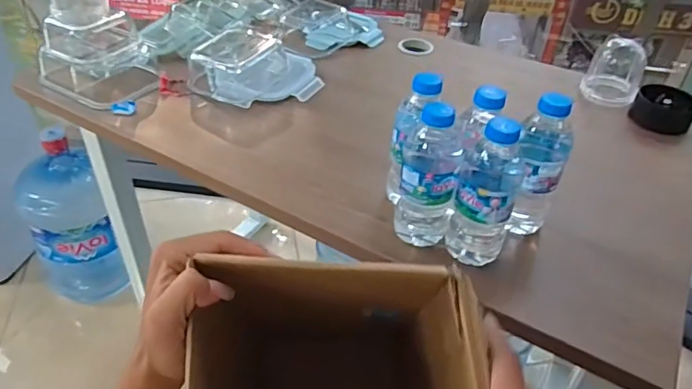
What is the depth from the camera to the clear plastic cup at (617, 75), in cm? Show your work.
Edges: (634, 39), (600, 105)
Real size parallel to the image plane ~ 12.1 cm
Size in pixels = sqrt((634 - 600)**2 + (105 - 39)**2) = 74 px
Focal length ~ 520 px
Depth = focal length * real size / size in pixels = 520 * 12.1 / 74 = 85.0 cm
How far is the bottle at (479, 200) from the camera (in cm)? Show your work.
Edges: (506, 116), (464, 265)
Real size parallel to the image plane ~ 16.3 cm
Size in pixels = sqrt((506 - 464)**2 + (265 - 116)**2) = 155 px
Depth = focal length * real size / size in pixels = 520 * 16.3 / 155 = 54.7 cm
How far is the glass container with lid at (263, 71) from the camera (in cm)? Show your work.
Edges: (193, 50), (318, 91)
Real size parallel to the image plane ~ 22.0 cm
Size in pixels = sqrt((318 - 193)**2 + (91 - 50)**2) = 132 px
Depth = focal length * real size / size in pixels = 520 * 22.0 / 132 = 86.7 cm
